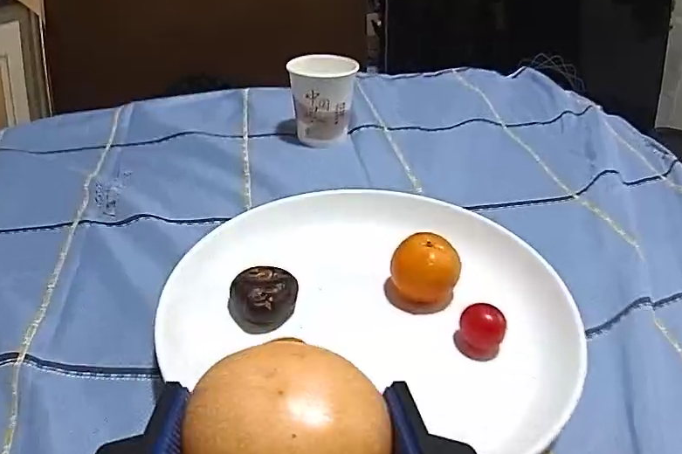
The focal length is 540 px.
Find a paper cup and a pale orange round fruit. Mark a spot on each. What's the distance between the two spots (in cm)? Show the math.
Paper cup: at (323, 81), depth: about 49.8 cm
Pale orange round fruit: at (424, 270), depth: about 33.0 cm
Gap across the image: about 18.7 cm
Depth gap = 49.8 - 33.0 = 16.8 cm
Distance = sqrt(gap across the image^2 + depth gap^2) = sqrt(18.7^2 + 16.8^2) = 25.1 cm
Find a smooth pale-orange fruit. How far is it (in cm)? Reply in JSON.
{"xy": [289, 436], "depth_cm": 9.5}
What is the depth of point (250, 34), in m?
1.26
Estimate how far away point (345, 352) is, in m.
0.32
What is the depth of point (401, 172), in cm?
50.7
